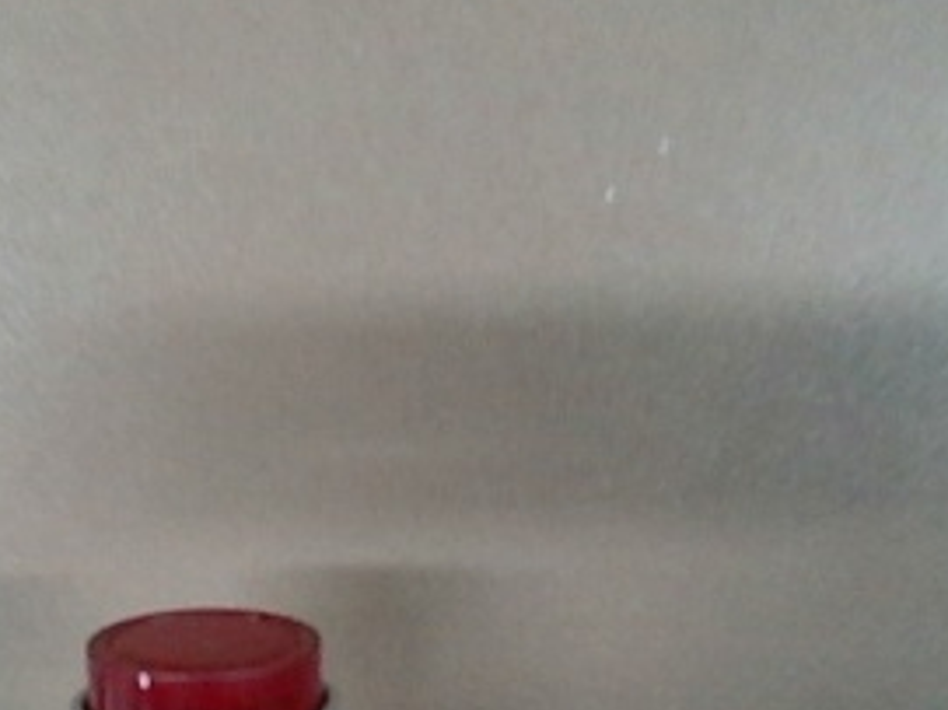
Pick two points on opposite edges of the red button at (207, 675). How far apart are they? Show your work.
Actual size ≈ 2.2 cm
Edges: (89, 675), (320, 675)
Size in pixels = 320 - 89 = 231 px
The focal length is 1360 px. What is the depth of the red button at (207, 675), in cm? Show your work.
Distance = focal length · actual size / size in pixels = 1360 · 2.2 / 231 = 13.0 cm
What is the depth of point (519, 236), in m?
0.19
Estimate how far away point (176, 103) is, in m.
0.18
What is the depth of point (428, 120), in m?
0.18
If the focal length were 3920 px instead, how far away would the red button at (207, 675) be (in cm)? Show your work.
Distance = focal length · actual size / size in pixels = 3920 · 2.2 / 231 = 37.3 cm
